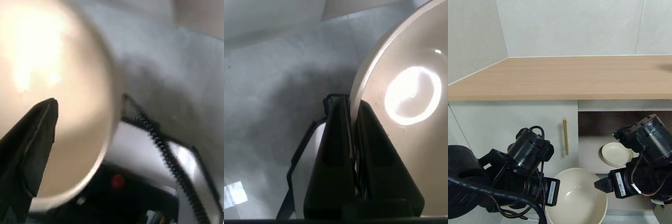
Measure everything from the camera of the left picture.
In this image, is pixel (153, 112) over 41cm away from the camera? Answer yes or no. Yes.
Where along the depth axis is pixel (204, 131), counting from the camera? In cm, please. Approx. 68.3cm.
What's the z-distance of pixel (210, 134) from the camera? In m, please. Approx. 0.678m.
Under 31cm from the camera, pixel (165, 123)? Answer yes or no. No.
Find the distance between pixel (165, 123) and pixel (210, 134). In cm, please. Approx. 12.8cm.
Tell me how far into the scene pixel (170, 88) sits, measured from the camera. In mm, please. Approx. 713mm.
